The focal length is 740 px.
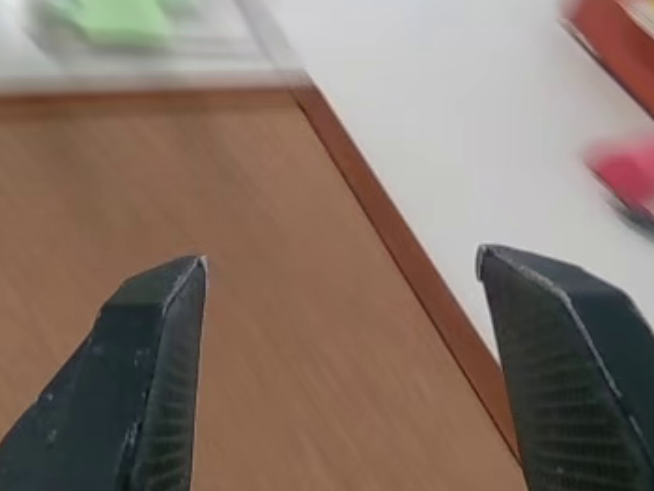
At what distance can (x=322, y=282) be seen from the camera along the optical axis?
1.045ft

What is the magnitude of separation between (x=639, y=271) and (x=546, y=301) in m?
0.360

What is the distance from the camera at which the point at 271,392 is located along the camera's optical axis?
27.3 cm

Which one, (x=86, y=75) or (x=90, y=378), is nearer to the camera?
(x=90, y=378)

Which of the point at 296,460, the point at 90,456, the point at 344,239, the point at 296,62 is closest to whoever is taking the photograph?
the point at 90,456

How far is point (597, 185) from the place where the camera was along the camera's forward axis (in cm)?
46.0

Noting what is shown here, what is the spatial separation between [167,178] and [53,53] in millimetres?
115

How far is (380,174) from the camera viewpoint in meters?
0.396

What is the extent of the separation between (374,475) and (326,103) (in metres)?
0.217

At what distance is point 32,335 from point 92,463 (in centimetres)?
21.3

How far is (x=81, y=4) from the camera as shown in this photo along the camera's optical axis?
41.1 cm

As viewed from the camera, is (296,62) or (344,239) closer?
(344,239)

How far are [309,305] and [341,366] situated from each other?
0.101 feet

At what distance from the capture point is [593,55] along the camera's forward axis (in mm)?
589

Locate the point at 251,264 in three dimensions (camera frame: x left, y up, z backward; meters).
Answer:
(0.032, -0.008, -0.312)

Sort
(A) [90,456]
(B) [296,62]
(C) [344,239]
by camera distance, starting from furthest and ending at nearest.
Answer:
(B) [296,62]
(C) [344,239]
(A) [90,456]

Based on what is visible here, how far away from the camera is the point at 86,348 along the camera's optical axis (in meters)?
0.073

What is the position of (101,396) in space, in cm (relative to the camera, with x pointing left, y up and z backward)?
(2.1, -1.4, -6.8)

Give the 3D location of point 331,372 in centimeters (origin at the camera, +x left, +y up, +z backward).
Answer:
(-0.1, -4.9, -28.8)

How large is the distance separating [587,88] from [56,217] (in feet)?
1.340

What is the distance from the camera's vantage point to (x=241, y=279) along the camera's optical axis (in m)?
0.305

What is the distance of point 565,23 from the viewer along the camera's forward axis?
614 mm

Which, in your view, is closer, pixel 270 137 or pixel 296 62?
pixel 270 137
